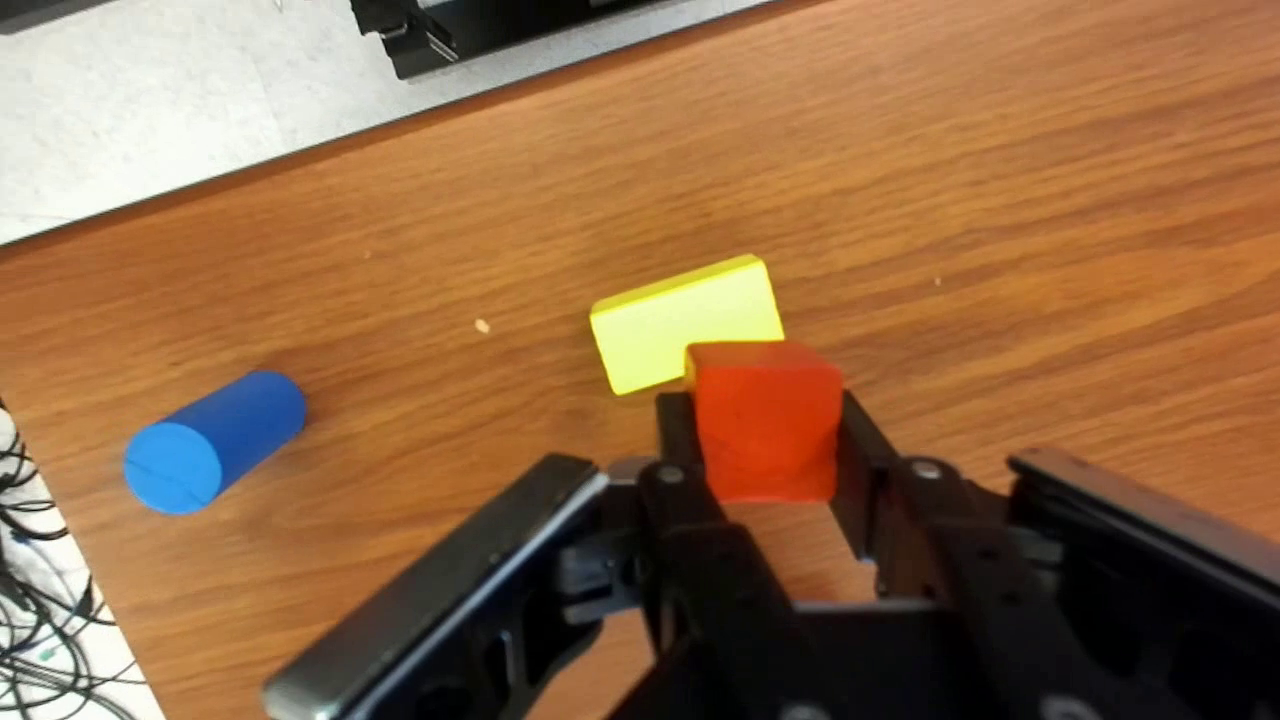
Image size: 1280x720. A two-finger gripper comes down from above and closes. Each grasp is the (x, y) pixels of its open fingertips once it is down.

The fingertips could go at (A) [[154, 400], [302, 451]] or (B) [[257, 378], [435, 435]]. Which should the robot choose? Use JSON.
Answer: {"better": "A", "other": "finger_hits_object"}

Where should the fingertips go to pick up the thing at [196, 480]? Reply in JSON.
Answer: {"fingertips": [[178, 372], [273, 495]]}

